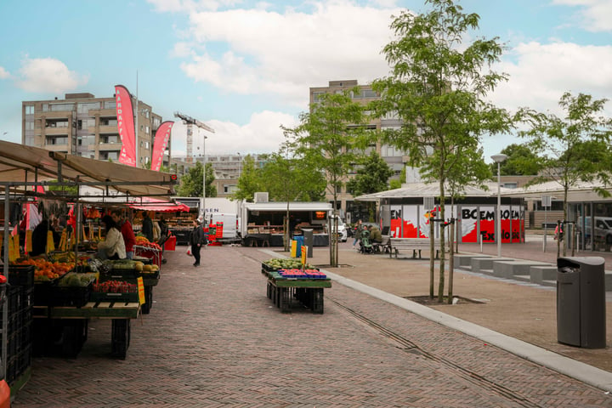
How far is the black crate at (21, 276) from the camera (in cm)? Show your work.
Edges: (8, 276), (34, 276)
Physical span ~ 26.9 cm
Span in the image = 34 - 8 = 26 px
Focal length ~ 580 px
Depth = focal length * physical span / span in the image = 580 * 26.9 / 26 = 600.1 cm
